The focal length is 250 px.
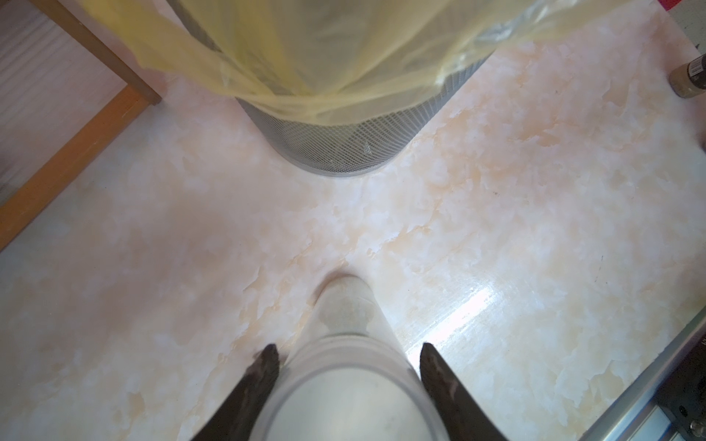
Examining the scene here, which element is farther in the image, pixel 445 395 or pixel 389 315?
pixel 389 315

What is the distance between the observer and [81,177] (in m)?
0.24

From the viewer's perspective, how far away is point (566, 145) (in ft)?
0.93

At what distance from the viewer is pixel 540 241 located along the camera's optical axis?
265mm

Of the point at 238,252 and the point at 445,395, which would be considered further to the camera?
the point at 238,252

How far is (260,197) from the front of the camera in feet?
0.81

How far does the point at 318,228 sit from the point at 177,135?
0.17 metres

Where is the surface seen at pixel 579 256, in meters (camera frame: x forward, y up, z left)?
(0.265, -0.041, -0.249)

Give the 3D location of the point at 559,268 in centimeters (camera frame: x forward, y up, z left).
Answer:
(26.2, -5.2, -22.4)

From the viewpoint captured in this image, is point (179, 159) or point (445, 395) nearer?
point (445, 395)

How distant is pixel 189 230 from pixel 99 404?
0.510 feet

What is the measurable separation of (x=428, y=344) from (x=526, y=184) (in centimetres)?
25.5

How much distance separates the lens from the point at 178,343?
8.85 inches

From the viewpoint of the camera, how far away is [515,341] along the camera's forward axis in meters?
0.25

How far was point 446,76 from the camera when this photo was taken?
6.6cm

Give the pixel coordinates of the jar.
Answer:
(340,336)

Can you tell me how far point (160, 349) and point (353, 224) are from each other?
0.675ft

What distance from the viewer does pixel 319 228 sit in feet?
0.81
